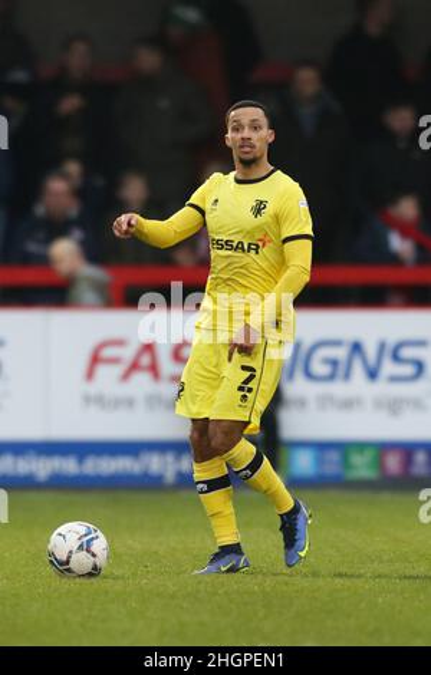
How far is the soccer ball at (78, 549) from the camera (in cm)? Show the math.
Edge pixels: (47, 549), (109, 549)
Actual size ≈ 30.2 cm
Apparent size = 109 − 47 = 62 px
Focal length ≈ 1900 px
Distance = focal length × actual size / apparent size = 1900 × 30.2 / 62 = 925.5 cm
